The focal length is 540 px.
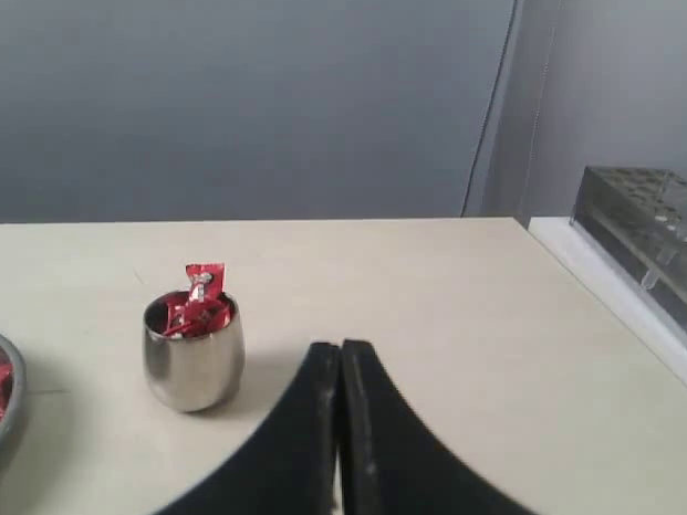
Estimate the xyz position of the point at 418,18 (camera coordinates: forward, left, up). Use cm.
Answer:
(94.6, -13.2, 42.1)

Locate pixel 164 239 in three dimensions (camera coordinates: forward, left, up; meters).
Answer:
(0.653, 0.214, 0.022)

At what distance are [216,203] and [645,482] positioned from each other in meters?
0.821

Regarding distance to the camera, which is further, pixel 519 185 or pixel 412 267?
pixel 519 185

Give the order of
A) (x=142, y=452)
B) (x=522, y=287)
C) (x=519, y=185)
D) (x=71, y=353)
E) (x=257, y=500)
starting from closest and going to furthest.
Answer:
1. (x=257, y=500)
2. (x=142, y=452)
3. (x=71, y=353)
4. (x=522, y=287)
5. (x=519, y=185)

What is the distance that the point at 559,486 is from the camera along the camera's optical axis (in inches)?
15.04

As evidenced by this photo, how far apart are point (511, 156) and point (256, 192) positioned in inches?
20.22

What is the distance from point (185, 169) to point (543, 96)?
0.666 meters

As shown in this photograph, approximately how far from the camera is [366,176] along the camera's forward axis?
1.070 metres

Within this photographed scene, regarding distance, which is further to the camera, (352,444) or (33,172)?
(33,172)

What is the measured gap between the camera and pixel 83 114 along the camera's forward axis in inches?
35.37

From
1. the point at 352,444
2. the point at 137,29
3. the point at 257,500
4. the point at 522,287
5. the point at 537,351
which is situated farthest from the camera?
the point at 137,29

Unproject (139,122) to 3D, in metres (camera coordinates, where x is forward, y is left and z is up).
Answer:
(0.922, 0.346, 0.231)

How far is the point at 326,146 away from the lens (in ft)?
3.343

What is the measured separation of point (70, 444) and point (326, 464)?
1.246 ft

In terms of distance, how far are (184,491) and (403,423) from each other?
0.324 m

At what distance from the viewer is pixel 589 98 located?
0.894 m

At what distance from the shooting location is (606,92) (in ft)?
2.810

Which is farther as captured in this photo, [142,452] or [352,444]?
[142,452]

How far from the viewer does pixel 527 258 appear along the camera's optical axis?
2.173ft

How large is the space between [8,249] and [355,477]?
655 mm

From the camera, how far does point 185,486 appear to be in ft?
1.194

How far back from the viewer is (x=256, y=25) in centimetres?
89.2
